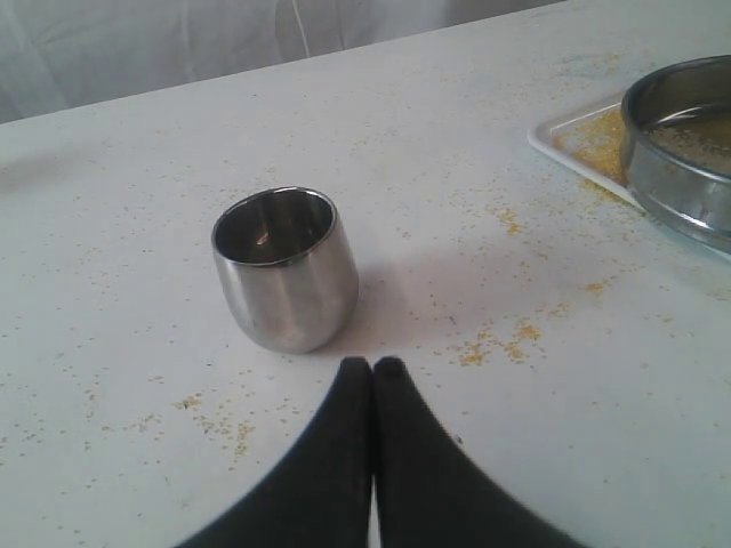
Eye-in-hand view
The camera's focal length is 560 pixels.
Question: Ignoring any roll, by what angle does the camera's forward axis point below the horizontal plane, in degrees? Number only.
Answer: 41

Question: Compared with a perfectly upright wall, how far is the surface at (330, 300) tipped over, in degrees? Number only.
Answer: 1

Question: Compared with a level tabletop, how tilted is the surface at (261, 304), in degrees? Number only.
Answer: 87

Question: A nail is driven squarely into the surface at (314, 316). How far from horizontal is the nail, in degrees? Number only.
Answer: 1

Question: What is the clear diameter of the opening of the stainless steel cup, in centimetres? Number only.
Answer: 6.0

